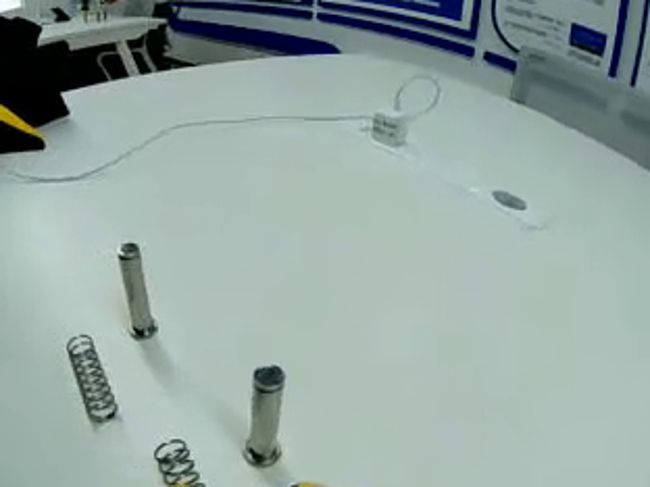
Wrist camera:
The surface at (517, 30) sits 184.6 cm from the camera.
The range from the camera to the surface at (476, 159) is 54.0 cm.
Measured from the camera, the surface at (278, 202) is 37.6 cm away.
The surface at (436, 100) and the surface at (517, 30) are 153.6 cm apart.
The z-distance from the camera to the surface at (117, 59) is 208.8 cm.
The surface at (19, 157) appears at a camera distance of 42.5 cm.
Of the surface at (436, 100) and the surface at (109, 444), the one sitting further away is the surface at (436, 100).
